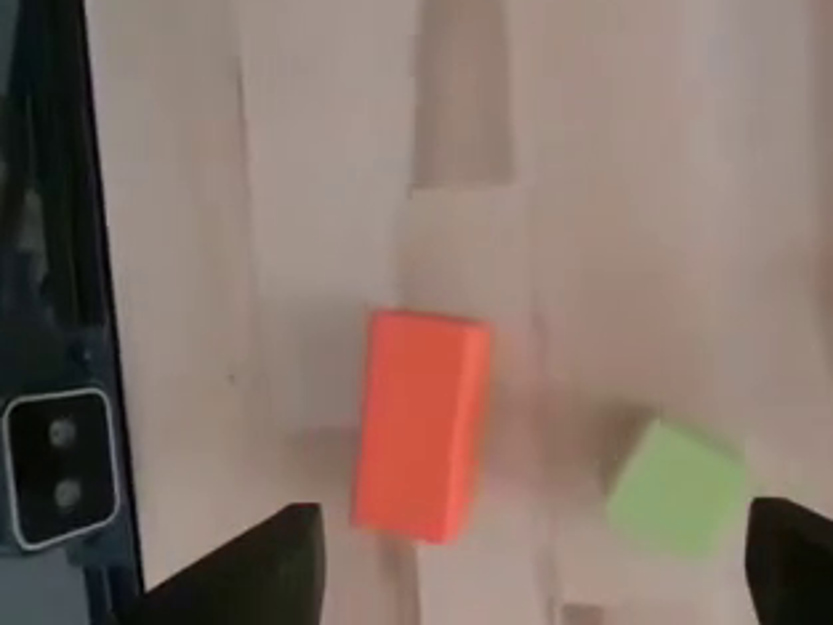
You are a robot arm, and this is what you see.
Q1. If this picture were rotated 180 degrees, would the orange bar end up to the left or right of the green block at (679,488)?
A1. Right

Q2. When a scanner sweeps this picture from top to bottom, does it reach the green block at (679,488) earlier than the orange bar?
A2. No

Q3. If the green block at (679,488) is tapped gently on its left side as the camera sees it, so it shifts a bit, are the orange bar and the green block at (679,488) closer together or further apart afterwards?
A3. Further apart

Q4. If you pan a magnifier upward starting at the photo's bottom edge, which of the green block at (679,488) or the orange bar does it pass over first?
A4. The green block

